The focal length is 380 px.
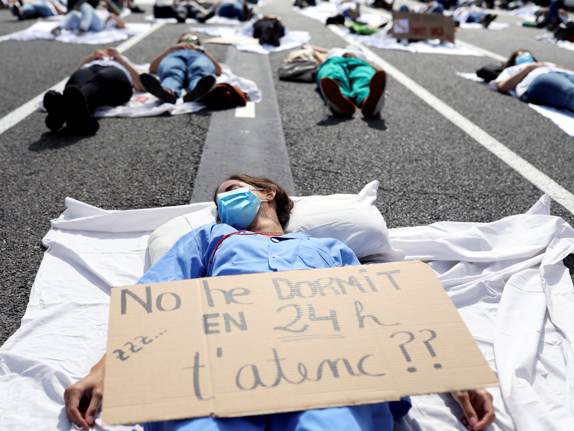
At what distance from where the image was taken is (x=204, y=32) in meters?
9.86

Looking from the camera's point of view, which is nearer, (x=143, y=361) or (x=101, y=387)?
(x=143, y=361)

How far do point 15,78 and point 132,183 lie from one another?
373 cm

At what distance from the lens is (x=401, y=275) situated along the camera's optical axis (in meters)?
1.37

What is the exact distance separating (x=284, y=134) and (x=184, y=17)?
954cm

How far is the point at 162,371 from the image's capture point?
107 centimetres

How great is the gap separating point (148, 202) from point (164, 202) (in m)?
0.11

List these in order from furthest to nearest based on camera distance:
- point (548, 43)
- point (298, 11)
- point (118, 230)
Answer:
1. point (298, 11)
2. point (548, 43)
3. point (118, 230)

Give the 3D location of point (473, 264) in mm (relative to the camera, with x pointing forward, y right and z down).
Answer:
(2242, 1097, 285)

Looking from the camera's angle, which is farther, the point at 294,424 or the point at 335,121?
the point at 335,121

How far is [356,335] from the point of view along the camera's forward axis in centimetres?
118

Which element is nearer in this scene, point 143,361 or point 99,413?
point 143,361

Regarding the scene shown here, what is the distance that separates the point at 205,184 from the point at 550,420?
245cm

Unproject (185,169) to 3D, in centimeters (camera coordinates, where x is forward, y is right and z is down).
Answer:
(318, -84, -38)

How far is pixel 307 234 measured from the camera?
84.2 inches

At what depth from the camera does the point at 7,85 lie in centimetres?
493

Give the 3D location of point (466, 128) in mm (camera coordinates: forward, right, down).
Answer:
(4207, 1980, -962)

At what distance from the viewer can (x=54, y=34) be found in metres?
7.94

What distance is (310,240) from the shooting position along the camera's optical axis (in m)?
1.80

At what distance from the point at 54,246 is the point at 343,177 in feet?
6.88

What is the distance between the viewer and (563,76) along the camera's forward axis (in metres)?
4.80

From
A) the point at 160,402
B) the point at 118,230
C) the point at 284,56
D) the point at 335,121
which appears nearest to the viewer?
the point at 160,402

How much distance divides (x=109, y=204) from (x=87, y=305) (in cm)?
100
